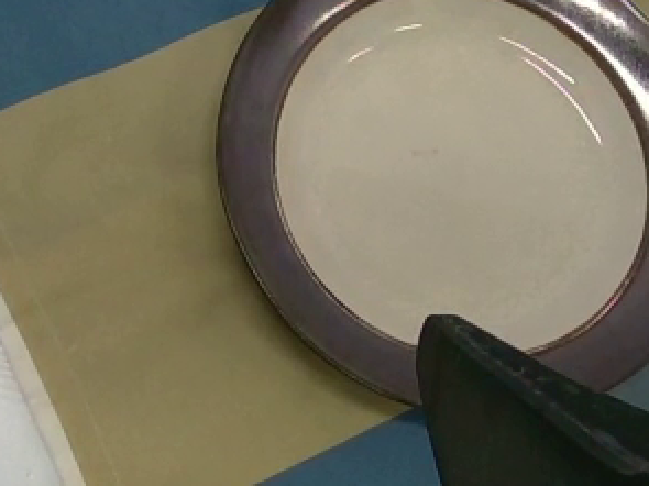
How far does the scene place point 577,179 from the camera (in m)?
0.410

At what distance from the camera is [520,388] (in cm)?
11.1

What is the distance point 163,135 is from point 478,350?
0.278 meters

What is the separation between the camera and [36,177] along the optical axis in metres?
0.364

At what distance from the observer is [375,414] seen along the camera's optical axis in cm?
37.3

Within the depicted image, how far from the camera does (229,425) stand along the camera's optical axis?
359mm

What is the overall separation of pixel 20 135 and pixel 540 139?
236mm

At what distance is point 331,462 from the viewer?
36.5 cm

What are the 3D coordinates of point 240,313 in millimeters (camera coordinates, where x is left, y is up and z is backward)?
(37, -30, -370)

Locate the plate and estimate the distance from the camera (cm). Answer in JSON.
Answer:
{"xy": [260, 161], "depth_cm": 36.9}

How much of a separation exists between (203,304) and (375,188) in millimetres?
92

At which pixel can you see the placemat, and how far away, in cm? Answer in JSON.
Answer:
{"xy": [73, 218], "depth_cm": 36.4}

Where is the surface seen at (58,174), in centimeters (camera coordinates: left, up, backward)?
(11.7, 3.0, -36.6)

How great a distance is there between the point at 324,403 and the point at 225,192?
0.099 metres

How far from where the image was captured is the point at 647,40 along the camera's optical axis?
41.7cm

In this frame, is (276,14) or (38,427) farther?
(276,14)

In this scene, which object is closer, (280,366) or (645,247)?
(280,366)

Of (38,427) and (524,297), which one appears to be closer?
(38,427)

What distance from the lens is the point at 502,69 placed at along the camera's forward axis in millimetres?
415
